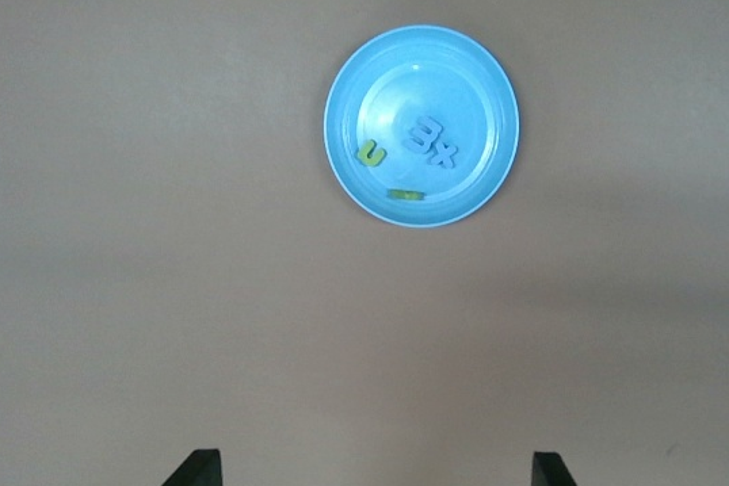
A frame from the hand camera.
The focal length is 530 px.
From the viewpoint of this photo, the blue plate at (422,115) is 54.9 cm away.
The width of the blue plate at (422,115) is 19.8 cm.
